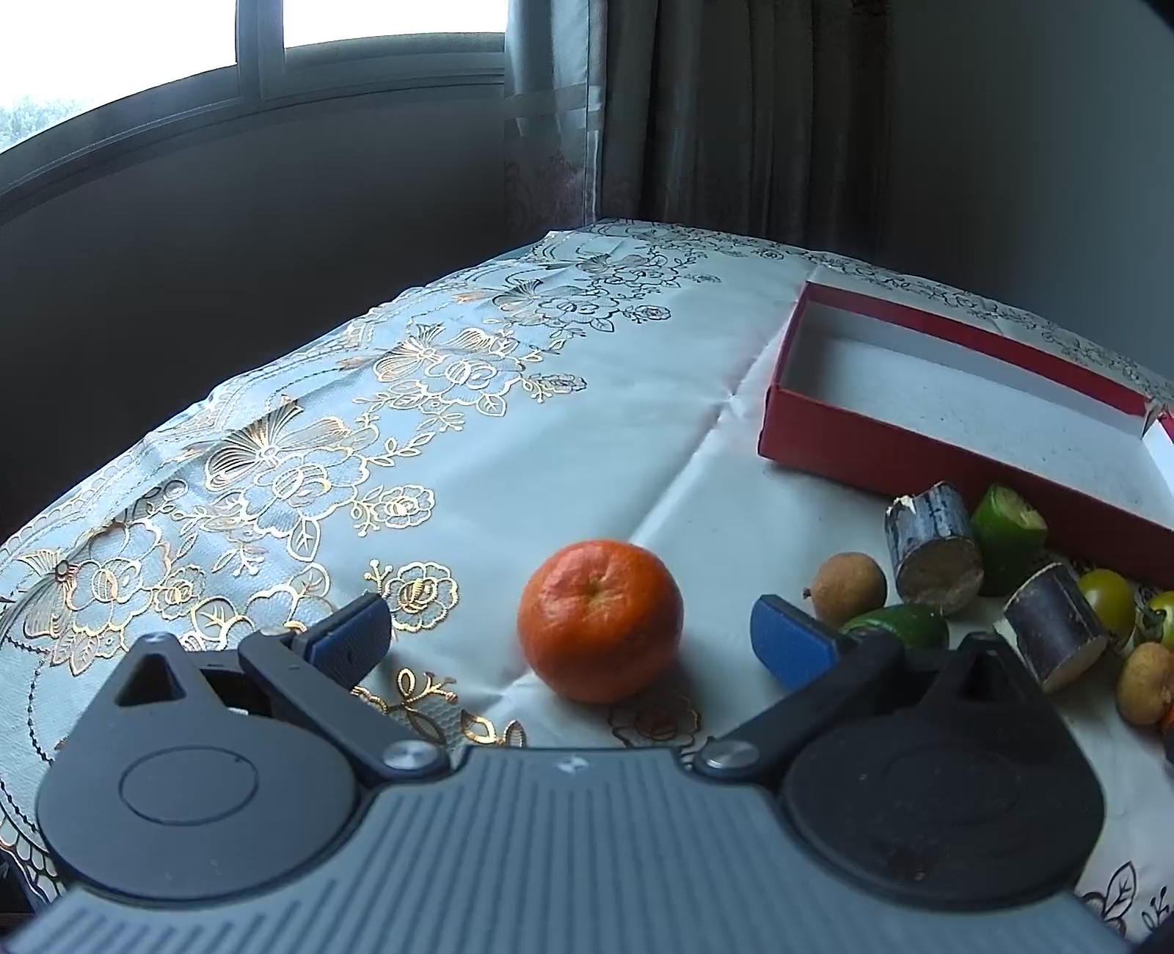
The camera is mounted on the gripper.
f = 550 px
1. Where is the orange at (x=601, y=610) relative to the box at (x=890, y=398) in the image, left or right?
left
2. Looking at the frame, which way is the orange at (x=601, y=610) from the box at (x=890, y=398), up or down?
down
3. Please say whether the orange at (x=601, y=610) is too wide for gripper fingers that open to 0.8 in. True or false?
true
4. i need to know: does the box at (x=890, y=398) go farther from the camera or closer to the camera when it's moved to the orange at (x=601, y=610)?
closer
